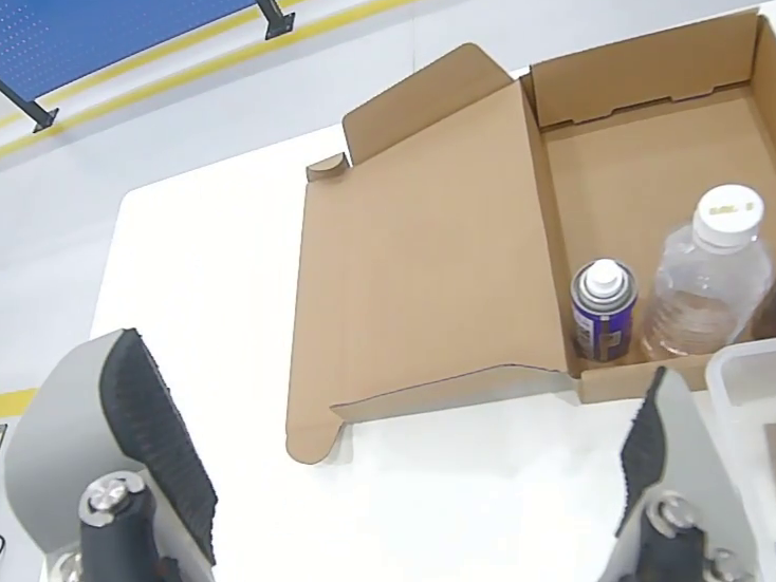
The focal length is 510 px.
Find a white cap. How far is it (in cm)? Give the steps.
Pixel: (731, 213)
Edge pixels: (694, 216), (762, 216)
Size in pixels = 762 - 694 = 68 px
Actual size ~ 3.1 cm
Depth = focal length * actual size / size in pixels = 510 * 3.1 / 68 = 23.2 cm
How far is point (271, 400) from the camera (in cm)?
51.1
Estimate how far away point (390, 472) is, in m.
0.45
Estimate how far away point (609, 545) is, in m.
0.37
